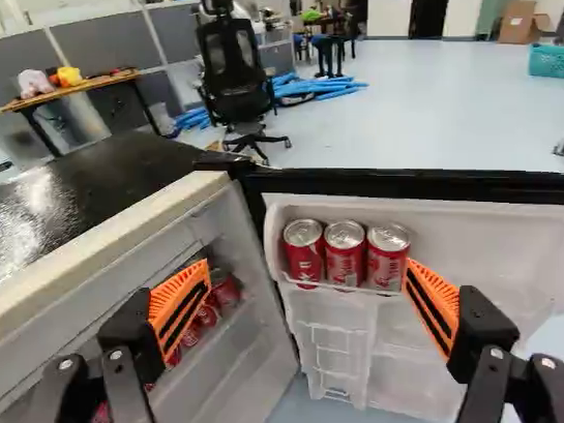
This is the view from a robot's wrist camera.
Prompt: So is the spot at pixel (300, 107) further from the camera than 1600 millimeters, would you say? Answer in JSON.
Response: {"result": true}

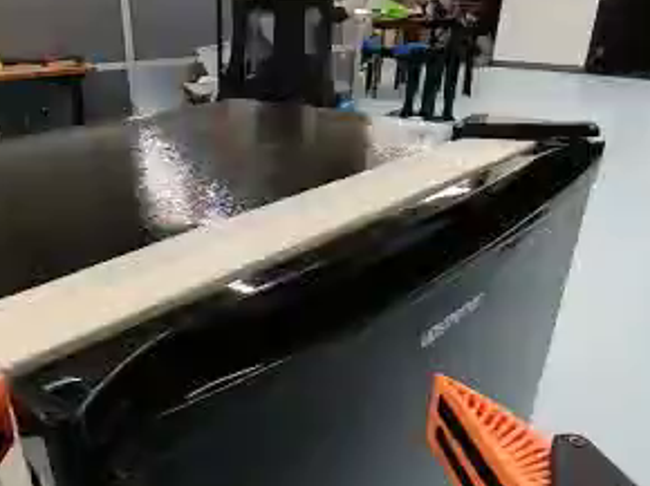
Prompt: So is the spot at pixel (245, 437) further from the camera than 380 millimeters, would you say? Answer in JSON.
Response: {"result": false}

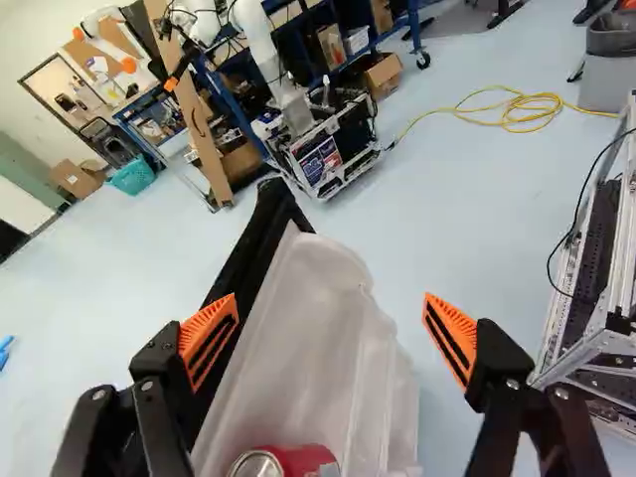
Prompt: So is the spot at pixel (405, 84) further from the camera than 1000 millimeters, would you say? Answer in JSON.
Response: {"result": true}

